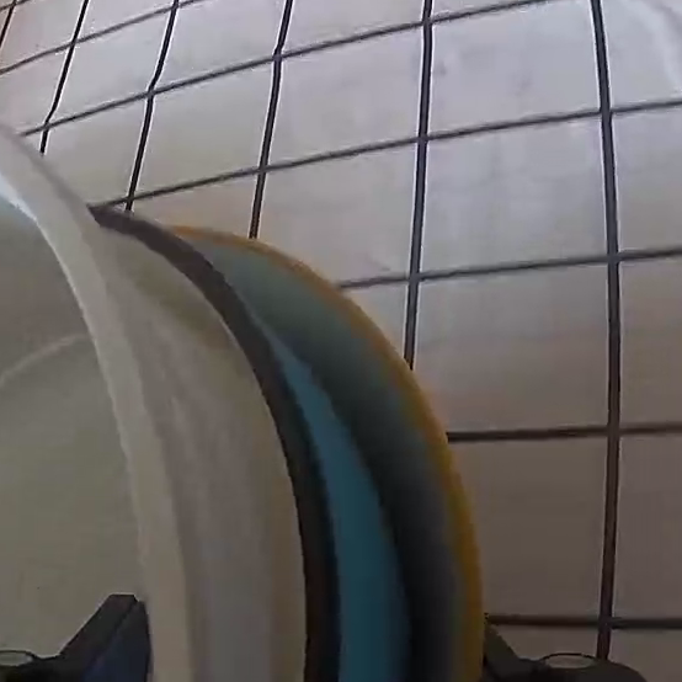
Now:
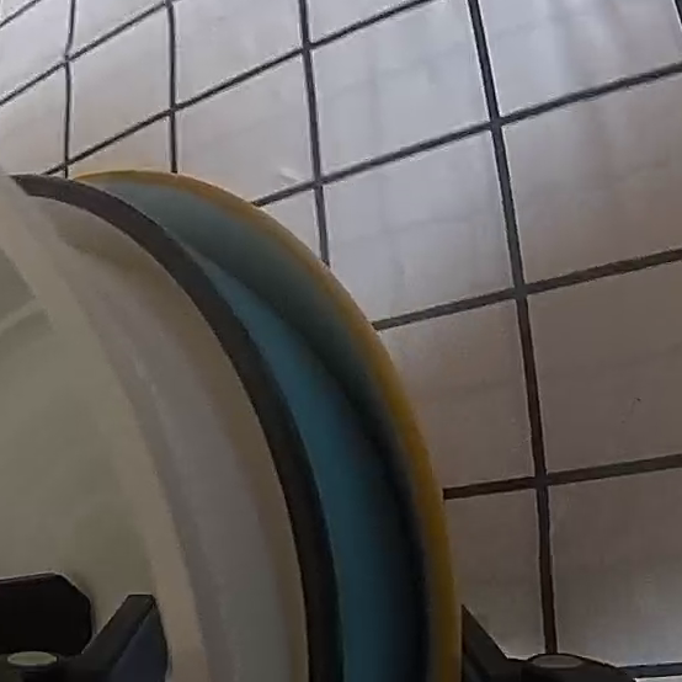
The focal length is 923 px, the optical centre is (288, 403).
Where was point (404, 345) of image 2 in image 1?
[478, 460]
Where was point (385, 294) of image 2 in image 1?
[470, 406]
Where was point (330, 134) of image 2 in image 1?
[435, 232]
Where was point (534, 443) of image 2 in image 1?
[605, 583]
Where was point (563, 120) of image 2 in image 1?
out of view
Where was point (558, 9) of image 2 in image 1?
out of view
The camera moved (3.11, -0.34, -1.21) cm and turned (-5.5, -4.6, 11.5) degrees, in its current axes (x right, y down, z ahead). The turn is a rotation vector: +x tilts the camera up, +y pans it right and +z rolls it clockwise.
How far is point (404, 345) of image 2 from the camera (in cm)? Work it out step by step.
Same point in image 1: (478, 460)
Lens distortion: small
Corrected for the turn = (478, 460) rotated by (5.5, 4.6, -11.5) degrees = (555, 325)
Disparity in x = 555 − 404 = 151 px
Pixels from centre = 555 − 288 = 267 px
Depth = (focal length × move right − pixels from centre × move ahead) / disparity = (923 × 3.11 − 267 × (-1.21)) / 151 = (2870.53 − (-323.07)) / 151 = 3193.6 / 151 = 21.1 cm
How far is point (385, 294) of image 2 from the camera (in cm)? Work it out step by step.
Same point in image 1: (470, 406)
Lens distortion: small
Corrected for the turn = (470, 406) rotated by (5.5, 4.6, -11.5) degrees = (537, 272)
Disparity in x = 537 − 385 = 152 px
Pixels from centre = 537 − 288 = 249 px
Depth = (focal length × move right − pixels from centre × move ahead) / disparity = (923 × 3.11 − 249 × (-1.21)) / 152 = (2870.53 − (-301.29)) / 152 = 3171.82 / 152 = 20.9 cm
